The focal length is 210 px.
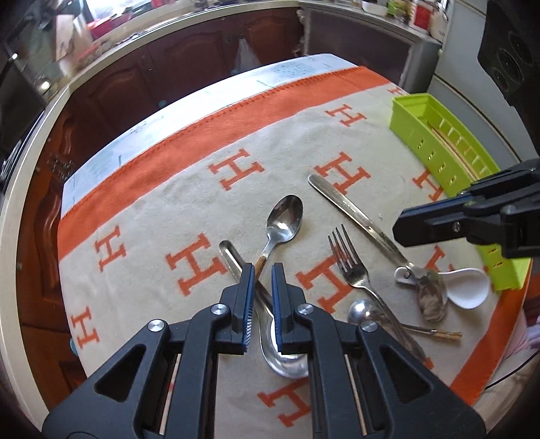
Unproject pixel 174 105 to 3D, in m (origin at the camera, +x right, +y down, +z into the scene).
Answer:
(-0.161, -0.189, 0.310)

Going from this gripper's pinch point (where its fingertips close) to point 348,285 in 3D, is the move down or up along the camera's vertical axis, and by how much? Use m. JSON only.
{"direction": "down", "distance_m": 0.026}

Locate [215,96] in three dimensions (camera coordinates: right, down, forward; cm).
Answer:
(-8.3, -19.5, 30.6)

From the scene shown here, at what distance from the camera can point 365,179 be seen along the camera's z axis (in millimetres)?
203

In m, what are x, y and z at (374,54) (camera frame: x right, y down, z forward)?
(0.421, -0.605, 0.540)

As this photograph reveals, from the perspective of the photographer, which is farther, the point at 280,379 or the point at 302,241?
the point at 302,241

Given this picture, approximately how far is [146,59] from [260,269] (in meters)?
0.875

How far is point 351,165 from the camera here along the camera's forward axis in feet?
0.694

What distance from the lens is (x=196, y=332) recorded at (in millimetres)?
65

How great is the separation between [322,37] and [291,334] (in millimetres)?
1083

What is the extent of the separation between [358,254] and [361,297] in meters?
0.038

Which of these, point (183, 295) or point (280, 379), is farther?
point (183, 295)

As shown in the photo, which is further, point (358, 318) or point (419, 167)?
point (419, 167)

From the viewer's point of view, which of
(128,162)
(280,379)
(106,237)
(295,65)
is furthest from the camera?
(295,65)

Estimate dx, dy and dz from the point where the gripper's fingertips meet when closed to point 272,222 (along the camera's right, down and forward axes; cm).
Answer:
(0.8, -2.5, 5.3)

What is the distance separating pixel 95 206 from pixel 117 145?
12.5cm

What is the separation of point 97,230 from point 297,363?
0.262m

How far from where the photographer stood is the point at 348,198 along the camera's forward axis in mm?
193

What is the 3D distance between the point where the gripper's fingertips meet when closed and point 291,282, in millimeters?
45

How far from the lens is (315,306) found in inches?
3.22

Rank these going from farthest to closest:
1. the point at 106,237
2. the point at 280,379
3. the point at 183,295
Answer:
1. the point at 106,237
2. the point at 183,295
3. the point at 280,379

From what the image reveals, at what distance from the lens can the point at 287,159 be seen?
8.70 inches

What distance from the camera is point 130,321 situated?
5.91 inches

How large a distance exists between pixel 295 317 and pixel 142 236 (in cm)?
18.2

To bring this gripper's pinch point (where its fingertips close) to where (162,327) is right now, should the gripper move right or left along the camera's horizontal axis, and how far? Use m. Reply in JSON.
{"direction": "left", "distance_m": 0.040}

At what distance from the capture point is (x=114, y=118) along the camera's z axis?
64.4cm

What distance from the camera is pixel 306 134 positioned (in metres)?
0.238
